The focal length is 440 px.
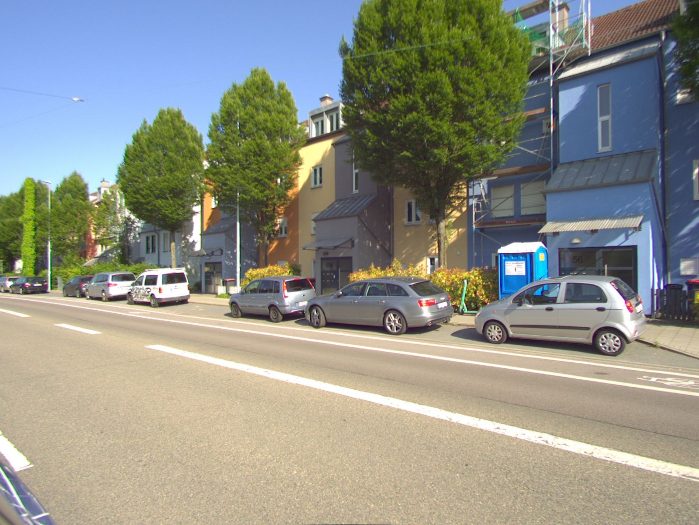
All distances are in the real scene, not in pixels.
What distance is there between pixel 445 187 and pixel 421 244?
5024 mm

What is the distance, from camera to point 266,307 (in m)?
15.3

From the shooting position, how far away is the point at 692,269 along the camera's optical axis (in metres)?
13.9

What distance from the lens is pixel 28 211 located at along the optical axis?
47.9 metres

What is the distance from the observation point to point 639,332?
825 cm

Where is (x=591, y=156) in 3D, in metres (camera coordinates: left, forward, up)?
(-8.24, 14.82, 3.49)

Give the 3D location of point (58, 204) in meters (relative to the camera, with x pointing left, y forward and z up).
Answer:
(27.95, 41.95, 5.38)

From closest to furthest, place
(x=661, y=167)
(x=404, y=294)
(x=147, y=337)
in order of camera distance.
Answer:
(x=147, y=337), (x=404, y=294), (x=661, y=167)

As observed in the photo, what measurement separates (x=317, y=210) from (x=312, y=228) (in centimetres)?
116

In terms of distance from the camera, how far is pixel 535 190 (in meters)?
17.2

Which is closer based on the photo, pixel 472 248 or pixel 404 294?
pixel 404 294

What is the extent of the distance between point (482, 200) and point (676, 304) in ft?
26.5

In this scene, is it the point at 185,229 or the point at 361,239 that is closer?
the point at 361,239

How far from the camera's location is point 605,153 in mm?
14540

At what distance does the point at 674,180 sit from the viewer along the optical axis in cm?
1416

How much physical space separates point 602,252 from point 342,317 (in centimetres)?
817

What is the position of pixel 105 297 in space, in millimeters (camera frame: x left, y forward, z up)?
(14258, 25576, -1997)

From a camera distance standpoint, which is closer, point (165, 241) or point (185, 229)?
point (185, 229)

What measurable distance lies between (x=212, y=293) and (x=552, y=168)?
73.3ft

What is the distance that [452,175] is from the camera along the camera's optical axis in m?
16.5

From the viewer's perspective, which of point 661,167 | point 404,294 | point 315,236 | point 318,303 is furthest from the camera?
point 315,236

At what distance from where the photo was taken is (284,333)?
12042 millimetres

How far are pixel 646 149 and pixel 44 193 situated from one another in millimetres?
57078
